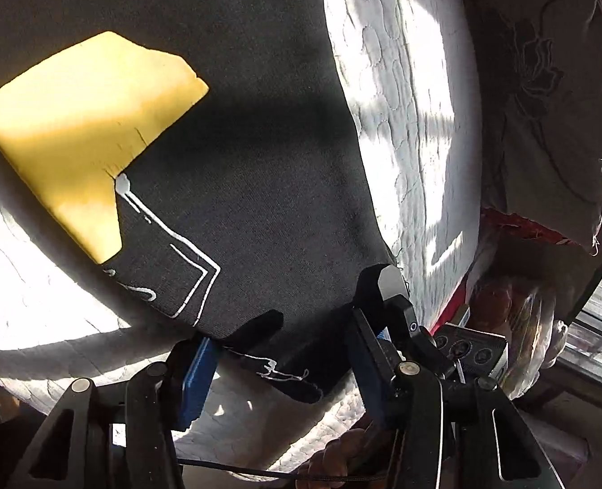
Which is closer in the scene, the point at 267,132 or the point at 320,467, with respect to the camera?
the point at 267,132

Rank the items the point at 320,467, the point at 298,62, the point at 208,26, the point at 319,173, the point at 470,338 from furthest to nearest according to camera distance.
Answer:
the point at 470,338 → the point at 320,467 → the point at 319,173 → the point at 298,62 → the point at 208,26

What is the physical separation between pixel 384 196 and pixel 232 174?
11.6 cm

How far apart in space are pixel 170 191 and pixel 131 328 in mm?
61

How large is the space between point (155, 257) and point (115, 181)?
0.085 ft

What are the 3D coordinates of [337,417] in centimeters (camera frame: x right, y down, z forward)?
(4.5, 19.6, 26.9)

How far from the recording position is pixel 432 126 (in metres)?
0.191

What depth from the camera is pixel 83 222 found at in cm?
5.7

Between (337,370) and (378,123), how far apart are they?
0.149m

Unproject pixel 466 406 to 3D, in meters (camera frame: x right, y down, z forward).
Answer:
(0.053, 0.051, 0.065)

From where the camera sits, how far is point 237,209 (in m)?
0.092

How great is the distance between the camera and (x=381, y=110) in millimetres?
143

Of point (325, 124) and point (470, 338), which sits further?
point (470, 338)

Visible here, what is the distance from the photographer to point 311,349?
0.138 meters

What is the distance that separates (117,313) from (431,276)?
0.312 m

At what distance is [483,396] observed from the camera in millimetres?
63

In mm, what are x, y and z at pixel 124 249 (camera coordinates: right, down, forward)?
(-50, 2, 68)

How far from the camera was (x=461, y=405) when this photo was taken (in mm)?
66

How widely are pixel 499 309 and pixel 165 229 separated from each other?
0.911m

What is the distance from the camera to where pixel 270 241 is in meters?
0.105

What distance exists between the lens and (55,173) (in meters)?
0.048

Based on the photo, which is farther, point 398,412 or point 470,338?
point 470,338

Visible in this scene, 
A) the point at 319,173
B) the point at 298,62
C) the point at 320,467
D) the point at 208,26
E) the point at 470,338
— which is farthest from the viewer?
the point at 470,338
